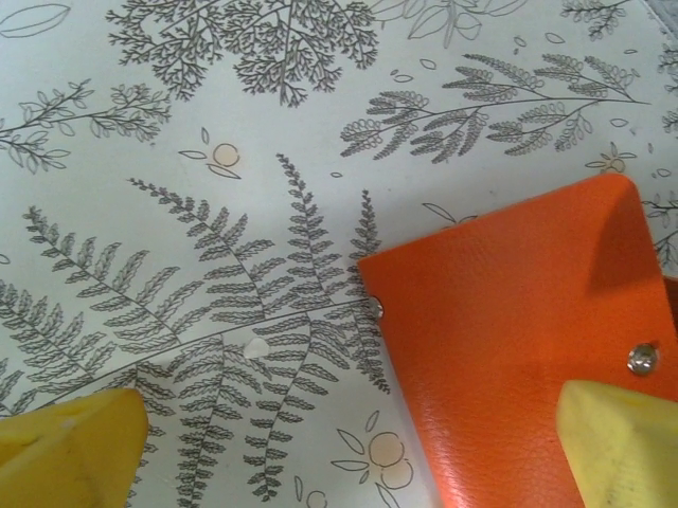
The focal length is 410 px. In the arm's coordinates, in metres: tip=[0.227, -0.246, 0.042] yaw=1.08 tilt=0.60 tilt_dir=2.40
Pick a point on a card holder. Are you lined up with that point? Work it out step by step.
Card holder: at (531, 296)
Spot straight below the gripper: (334, 383)
Offset right in the picture ≈ 0.051 m
Offset up in the picture ≈ 0.025 m
Picture right, in the arm's axes = (cos(yaw), sin(yaw)) = (cos(1.08), sin(1.08)) = (0.471, 0.882)
Picture up, in the arm's axes = (-sin(yaw), cos(yaw)) = (-0.882, 0.471)
Move = offset right · picture right + offset up · picture up = 0.051 · (0.471, 0.882) + 0.025 · (-0.882, 0.471) = (0.002, 0.057) m
Goal = tip + move = (0.227, -0.246) + (0.002, 0.057) = (0.229, -0.189) m
Distance to move = √(0.002² + 0.057²) = 0.057 m
Lined up (within 0.02 m)? 0.057 ≥ 0.02, so no
